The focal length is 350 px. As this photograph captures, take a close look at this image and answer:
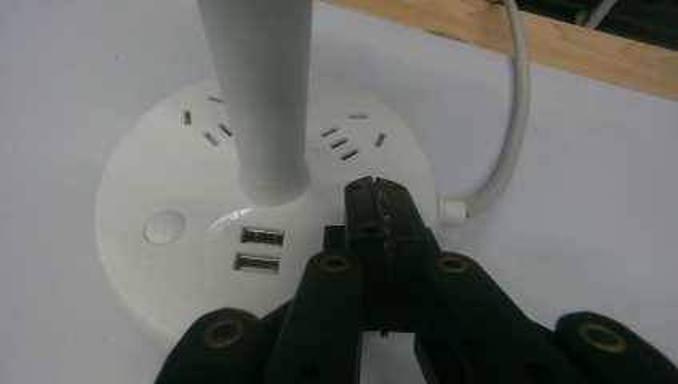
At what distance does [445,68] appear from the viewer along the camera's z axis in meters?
0.21

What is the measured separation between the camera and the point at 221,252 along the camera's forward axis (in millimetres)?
106

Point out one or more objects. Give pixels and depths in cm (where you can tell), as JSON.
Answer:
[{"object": "round button", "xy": [163, 226], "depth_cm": 10.8}, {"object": "tapering white stem", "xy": [261, 88], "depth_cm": 7.7}, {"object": "white cable", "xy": [518, 120]}]

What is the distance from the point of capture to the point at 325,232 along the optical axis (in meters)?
0.11

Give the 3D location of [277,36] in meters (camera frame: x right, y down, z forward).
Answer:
(-0.012, -0.030, 0.067)

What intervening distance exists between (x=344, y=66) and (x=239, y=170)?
0.11 meters

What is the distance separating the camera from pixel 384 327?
0.259 ft

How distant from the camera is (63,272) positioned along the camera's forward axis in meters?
0.13

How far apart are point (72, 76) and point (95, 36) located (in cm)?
3.3

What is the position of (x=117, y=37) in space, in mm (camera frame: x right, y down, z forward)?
(-124, -86, 193)

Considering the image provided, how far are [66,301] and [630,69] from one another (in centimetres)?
37.7

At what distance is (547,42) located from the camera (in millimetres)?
273

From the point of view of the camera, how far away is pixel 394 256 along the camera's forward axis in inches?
3.00

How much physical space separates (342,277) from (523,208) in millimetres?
126

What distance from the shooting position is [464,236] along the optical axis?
150mm

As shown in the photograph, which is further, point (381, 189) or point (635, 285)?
point (635, 285)

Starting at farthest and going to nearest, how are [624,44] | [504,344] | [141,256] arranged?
[624,44], [141,256], [504,344]

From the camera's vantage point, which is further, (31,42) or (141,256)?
(31,42)
